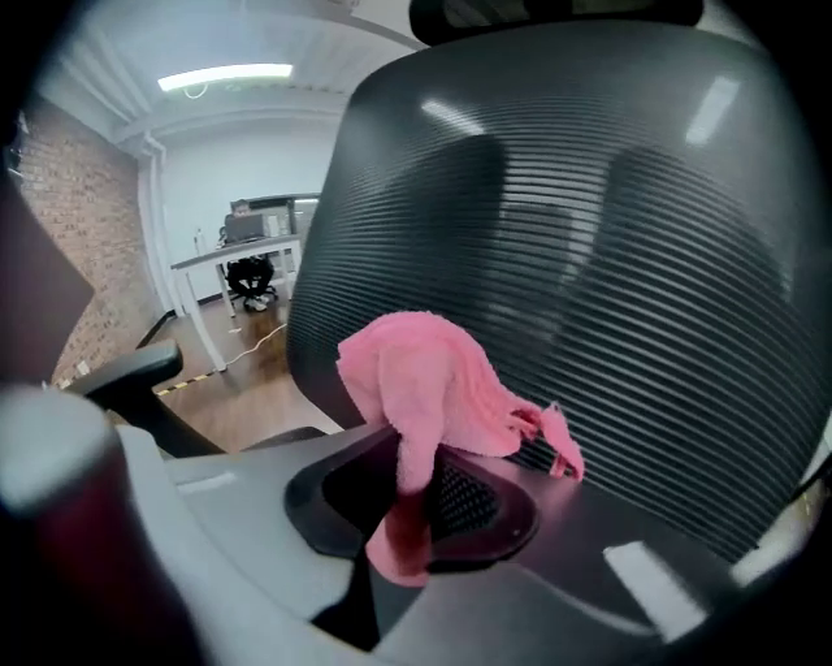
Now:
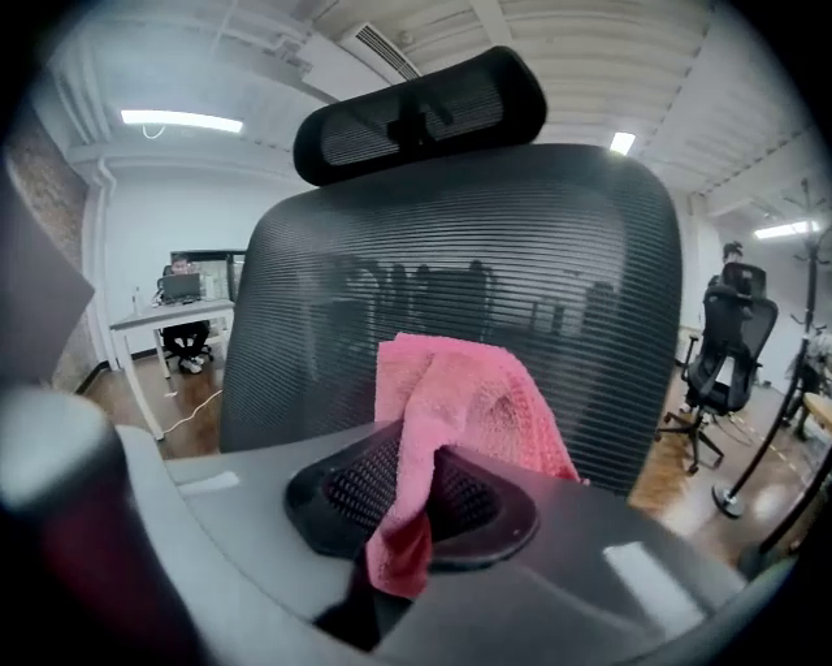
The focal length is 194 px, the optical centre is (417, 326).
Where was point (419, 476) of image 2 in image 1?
moved
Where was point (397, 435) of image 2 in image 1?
on the gripper
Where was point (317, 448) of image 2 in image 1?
on the gripper
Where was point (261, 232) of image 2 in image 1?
[368, 85]
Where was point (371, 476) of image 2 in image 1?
on the gripper
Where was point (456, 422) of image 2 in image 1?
moved
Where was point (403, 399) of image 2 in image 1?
moved
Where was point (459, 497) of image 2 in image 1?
on the gripper
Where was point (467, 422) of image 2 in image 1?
moved
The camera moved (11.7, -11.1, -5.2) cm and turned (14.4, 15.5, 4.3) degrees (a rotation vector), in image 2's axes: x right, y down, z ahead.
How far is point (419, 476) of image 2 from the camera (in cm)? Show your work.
In image 1: it moved, so can't triangulate
Depth ≈ 8.7 cm
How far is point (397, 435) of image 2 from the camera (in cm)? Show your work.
In image 1: it moves with the camera, so can't triangulate
Depth ≈ 9.3 cm
